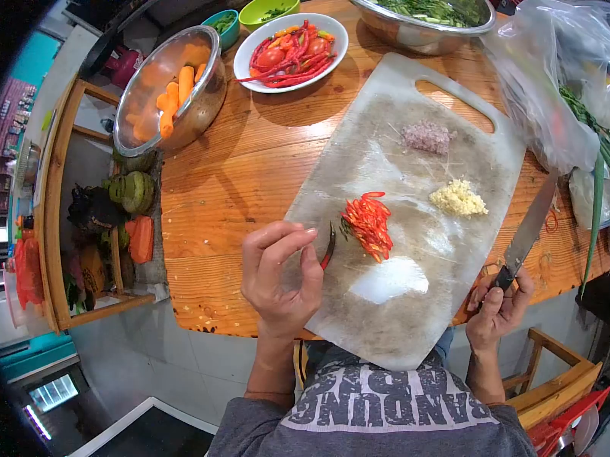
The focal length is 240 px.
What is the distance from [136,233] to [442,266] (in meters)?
1.543

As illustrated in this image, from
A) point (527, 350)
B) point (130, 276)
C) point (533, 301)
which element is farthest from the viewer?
point (130, 276)

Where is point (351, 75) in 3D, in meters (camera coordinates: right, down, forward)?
(0.059, -0.216, 0.274)

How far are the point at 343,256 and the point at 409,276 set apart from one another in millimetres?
81

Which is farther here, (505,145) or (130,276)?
(130,276)

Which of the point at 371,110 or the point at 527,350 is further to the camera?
the point at 527,350

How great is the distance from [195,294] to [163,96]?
342 millimetres

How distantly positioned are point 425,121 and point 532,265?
0.258 meters

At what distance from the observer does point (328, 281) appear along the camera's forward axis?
271 mm

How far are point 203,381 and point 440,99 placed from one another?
1.646 metres

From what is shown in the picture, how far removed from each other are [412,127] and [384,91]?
0.066m

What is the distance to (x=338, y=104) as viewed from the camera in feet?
0.916

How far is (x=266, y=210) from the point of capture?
29.9 cm

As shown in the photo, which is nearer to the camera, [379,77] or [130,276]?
[379,77]

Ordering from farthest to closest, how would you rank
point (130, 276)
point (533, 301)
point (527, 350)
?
point (130, 276) → point (527, 350) → point (533, 301)

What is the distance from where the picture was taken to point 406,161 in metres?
0.251

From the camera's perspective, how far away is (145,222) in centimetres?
113.6

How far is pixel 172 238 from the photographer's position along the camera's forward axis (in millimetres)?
336

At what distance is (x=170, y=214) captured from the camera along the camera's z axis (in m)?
0.335

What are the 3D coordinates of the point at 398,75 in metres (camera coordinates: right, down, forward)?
(0.119, -0.210, 0.249)

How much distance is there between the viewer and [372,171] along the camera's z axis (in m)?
0.260

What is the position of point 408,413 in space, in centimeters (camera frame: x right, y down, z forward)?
(10.1, 19.6, 17.0)

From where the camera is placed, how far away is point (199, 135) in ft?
1.061
